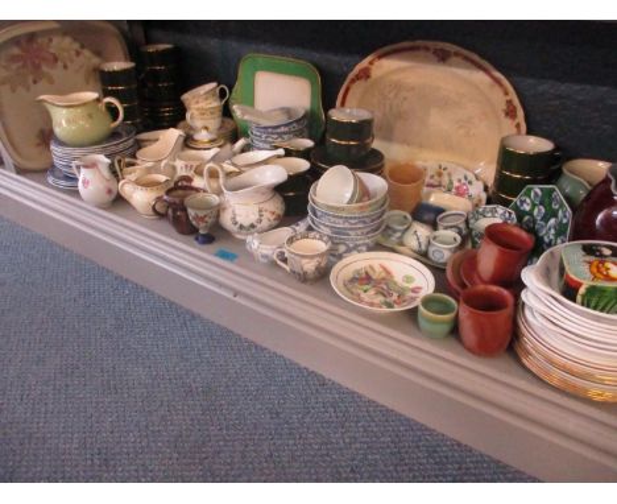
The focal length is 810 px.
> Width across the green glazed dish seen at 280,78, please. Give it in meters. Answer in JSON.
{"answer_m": 0.18}
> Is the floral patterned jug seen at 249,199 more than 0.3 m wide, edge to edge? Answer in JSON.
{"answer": false}
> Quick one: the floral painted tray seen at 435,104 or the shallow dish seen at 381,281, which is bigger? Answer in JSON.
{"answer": "floral painted tray"}
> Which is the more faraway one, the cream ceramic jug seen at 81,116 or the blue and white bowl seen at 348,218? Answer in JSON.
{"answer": "cream ceramic jug"}
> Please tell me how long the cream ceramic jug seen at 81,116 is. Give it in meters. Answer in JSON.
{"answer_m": 0.17}
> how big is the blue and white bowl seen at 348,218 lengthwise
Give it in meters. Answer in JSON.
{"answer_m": 0.13}
